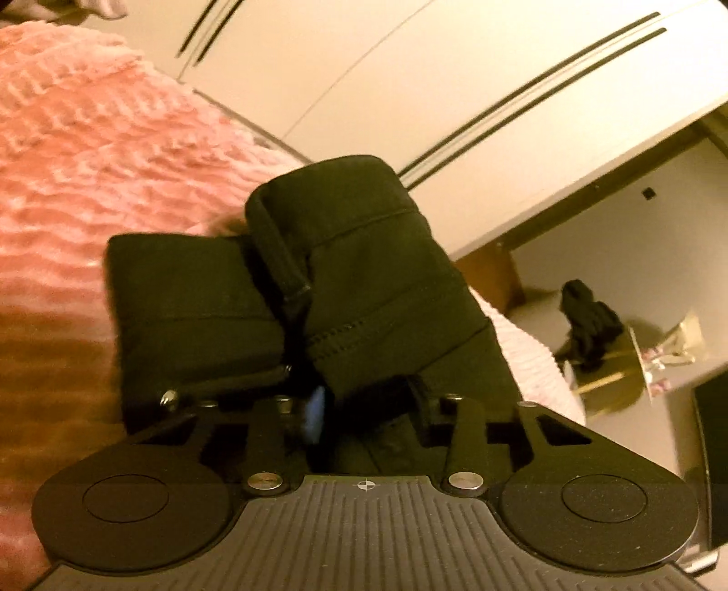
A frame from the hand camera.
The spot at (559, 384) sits 56 centimeters from the camera.
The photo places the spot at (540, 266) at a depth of 230 centimeters.
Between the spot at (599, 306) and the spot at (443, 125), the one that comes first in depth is the spot at (443, 125).
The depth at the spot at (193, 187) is 19 centimeters.
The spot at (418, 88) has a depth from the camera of 86 centimeters.
